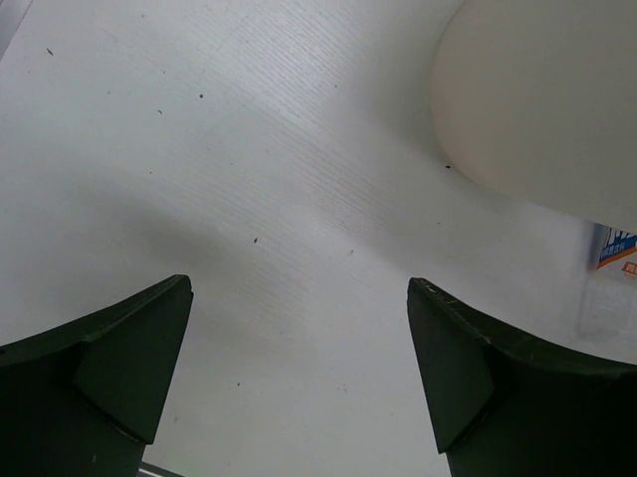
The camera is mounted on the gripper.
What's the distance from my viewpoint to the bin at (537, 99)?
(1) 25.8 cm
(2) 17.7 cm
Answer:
(2)
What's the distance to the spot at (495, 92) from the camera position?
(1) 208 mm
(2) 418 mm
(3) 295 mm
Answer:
(1)
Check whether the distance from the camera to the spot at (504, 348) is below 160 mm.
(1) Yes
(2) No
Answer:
(1)
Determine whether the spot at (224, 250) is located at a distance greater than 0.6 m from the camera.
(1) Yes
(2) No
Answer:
(2)
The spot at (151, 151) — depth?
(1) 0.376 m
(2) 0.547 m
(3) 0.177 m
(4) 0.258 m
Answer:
(4)
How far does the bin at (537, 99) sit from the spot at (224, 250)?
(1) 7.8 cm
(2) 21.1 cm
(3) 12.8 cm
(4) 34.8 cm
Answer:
(2)
